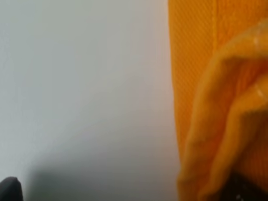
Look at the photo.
| the towel @ (227, 91) depth from viewpoint | 11.4 centimetres. |
| jaw alignment to the towel @ (227, 91) | 4.0 centimetres to the right, then 3.9 centimetres up. |
